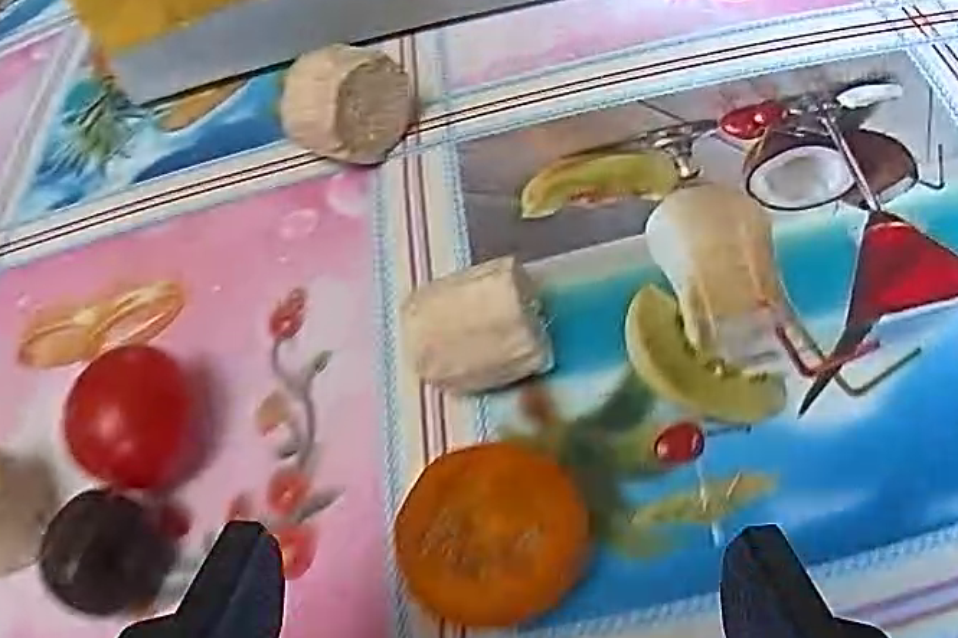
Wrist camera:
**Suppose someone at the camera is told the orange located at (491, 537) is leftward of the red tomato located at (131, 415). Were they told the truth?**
No

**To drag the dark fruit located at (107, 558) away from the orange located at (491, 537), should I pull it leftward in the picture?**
Yes

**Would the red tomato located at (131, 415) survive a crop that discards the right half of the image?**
Yes

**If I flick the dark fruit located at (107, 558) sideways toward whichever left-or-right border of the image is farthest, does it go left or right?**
Right

